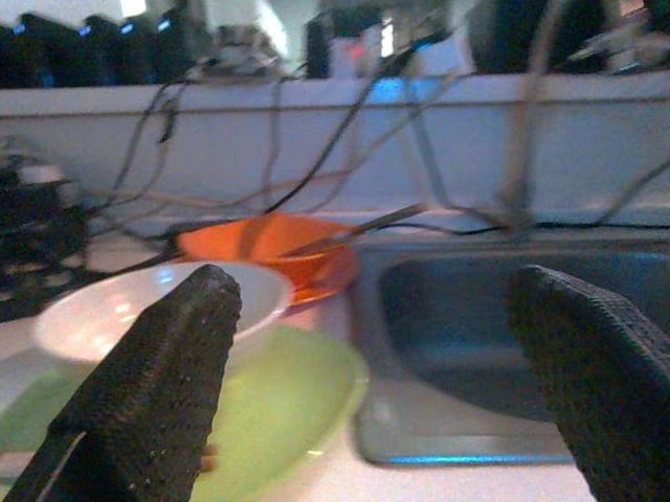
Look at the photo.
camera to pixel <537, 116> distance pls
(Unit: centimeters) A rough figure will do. Depth: 61 centimeters.
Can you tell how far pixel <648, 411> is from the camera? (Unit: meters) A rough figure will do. Estimated at 0.06 meters.
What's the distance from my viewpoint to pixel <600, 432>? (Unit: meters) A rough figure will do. Somewhere near 0.07 meters.
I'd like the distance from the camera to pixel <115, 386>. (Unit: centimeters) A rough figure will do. Somewhere near 6 centimeters.
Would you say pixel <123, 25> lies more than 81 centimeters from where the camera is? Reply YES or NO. NO
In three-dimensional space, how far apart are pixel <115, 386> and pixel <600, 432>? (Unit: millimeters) Looks like 77 millimeters.
